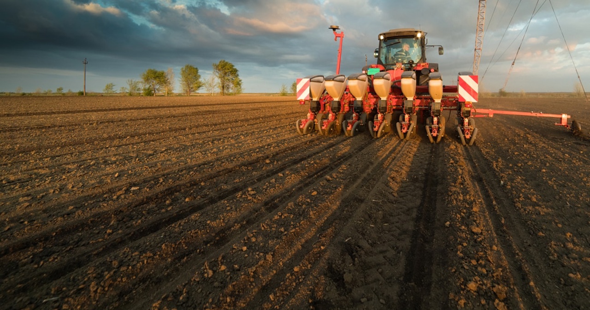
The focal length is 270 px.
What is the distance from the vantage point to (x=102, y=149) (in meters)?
5.85

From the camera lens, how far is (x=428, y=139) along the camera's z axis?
7520 mm

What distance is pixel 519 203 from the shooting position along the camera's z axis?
10.7ft

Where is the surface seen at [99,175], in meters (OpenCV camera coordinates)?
(-2.92, 0.31, 4.10)

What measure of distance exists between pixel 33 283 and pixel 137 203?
1331 millimetres

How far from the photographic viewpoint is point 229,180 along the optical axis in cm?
396

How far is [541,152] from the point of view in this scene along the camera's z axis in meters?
5.80

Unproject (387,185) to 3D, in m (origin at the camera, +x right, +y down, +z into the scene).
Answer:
(1.30, 0.43, 3.84)

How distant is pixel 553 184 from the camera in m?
3.88

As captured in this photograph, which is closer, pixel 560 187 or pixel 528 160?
pixel 560 187

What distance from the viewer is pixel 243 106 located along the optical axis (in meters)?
17.5

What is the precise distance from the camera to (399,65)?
30.3ft

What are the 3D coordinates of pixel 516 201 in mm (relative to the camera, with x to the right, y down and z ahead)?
(2678, 567, 3318)

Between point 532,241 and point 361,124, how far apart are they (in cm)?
583

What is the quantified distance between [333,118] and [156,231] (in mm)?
6291

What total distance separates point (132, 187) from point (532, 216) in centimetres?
475

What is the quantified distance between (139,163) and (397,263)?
14.7ft

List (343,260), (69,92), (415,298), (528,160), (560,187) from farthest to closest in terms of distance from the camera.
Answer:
(69,92) > (528,160) > (560,187) > (343,260) > (415,298)

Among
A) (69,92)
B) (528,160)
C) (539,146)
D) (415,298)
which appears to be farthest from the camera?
(69,92)

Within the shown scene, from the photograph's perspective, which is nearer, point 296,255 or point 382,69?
point 296,255

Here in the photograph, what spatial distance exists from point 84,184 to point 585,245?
5617mm

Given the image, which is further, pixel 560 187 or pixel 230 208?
pixel 560 187

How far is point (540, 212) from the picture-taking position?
3.02m
